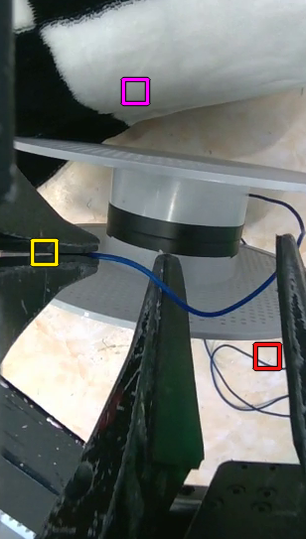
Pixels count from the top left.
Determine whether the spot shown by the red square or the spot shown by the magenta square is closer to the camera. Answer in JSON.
{"result": "spot shown by the magenta square"}
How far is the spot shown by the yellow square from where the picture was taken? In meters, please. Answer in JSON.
{"result_m": 0.100}
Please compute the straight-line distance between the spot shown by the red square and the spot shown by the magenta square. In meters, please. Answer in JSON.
{"result_m": 0.275}
